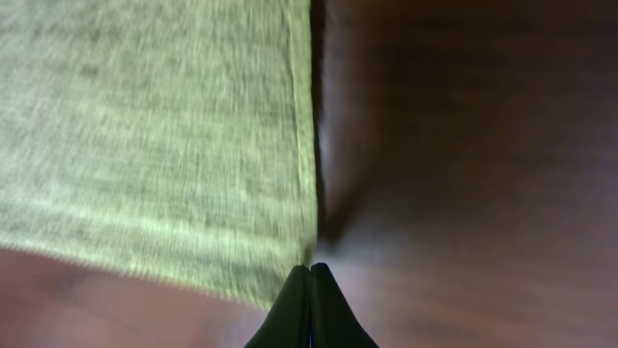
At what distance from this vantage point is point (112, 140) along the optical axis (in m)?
0.088

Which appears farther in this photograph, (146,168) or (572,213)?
(146,168)

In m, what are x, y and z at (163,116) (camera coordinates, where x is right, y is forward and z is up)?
(-0.036, 0.079, 0.014)

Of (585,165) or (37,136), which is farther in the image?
(37,136)

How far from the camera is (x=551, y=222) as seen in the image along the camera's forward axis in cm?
7.4

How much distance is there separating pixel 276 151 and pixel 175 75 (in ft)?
0.095

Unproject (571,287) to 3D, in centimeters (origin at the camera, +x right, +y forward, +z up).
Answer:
(7.2, 8.4, -3.1)

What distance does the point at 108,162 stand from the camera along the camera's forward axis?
0.094 metres

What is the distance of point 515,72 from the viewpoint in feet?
0.185

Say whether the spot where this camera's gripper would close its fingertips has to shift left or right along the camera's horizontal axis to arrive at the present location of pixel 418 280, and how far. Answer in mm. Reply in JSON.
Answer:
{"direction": "right", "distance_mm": 35}

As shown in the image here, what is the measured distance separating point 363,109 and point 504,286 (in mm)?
69

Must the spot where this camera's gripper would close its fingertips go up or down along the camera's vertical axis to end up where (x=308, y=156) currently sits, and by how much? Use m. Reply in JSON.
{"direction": "up", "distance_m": 0.039}

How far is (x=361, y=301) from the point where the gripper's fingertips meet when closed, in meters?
0.027

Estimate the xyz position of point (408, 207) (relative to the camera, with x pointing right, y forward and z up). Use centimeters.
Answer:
(2.6, 8.0, -0.9)

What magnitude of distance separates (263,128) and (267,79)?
12mm

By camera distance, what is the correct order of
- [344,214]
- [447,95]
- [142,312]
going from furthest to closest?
[142,312]
[344,214]
[447,95]

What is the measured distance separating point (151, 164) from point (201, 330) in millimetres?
105

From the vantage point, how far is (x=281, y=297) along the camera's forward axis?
0.072m

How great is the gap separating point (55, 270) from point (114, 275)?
0.123 ft

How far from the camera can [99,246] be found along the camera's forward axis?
0.403 ft

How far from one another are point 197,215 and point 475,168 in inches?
3.09

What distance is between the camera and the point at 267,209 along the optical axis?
0.089 m

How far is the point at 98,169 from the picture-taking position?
0.097m

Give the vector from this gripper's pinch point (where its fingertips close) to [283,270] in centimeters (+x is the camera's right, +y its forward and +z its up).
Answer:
(-0.7, 0.9, 0.3)

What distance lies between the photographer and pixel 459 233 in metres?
0.082

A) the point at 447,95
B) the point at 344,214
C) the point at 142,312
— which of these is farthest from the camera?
the point at 142,312
